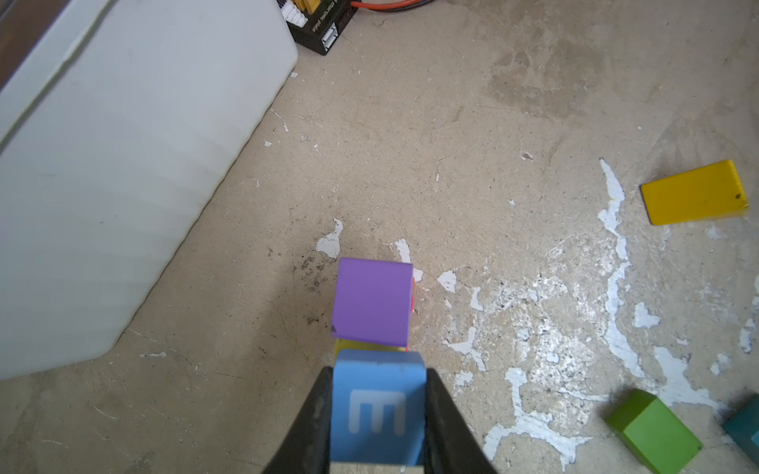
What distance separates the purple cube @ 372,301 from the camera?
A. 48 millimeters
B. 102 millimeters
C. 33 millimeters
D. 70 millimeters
B
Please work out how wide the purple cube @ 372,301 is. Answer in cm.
3.0 centimeters
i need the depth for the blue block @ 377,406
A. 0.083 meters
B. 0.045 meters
A
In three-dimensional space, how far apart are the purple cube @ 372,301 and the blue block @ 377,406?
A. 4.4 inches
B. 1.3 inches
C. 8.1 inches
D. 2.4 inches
B
